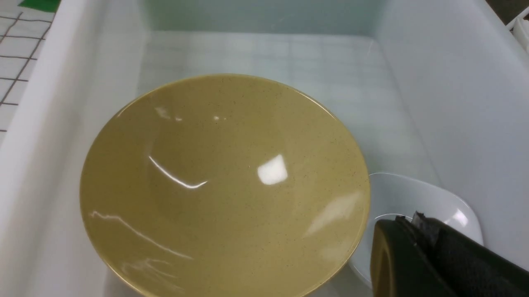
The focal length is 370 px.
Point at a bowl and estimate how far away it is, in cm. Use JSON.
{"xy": [225, 178], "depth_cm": 36.9}
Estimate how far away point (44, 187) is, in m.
0.23
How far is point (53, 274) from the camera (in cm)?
23.9
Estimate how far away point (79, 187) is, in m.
0.28
